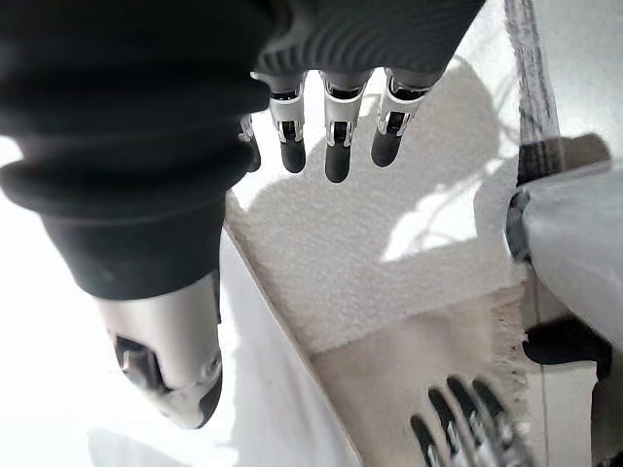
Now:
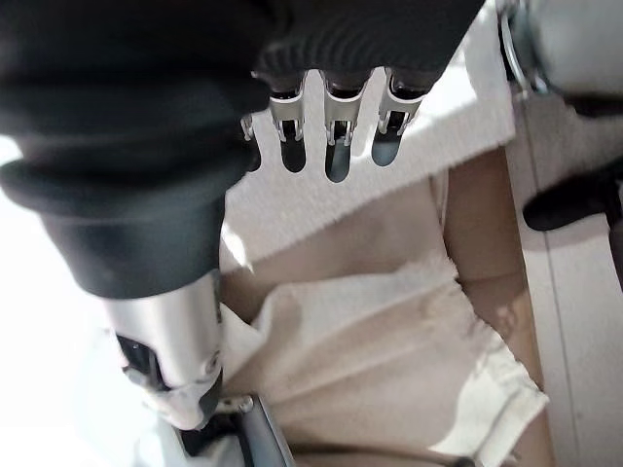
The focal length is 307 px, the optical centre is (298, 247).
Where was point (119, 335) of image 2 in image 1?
on the gripper
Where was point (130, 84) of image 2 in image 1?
on the gripper
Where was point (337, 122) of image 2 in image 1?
on the gripper
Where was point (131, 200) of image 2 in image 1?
on the gripper
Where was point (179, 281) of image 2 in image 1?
on the gripper
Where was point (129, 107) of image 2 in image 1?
on the gripper
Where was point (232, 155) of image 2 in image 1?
on the gripper
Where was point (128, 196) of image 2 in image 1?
on the gripper
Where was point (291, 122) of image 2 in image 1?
on the gripper
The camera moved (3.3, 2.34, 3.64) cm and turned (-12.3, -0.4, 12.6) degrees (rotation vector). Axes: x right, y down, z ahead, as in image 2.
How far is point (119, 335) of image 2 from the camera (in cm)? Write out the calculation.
Match in image 1: it moves with the camera, so can't triangulate
Depth by eye ~ 14.5 cm
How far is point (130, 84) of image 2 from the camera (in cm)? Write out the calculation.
Match in image 1: it moves with the camera, so can't triangulate
Depth by eye ~ 7.9 cm
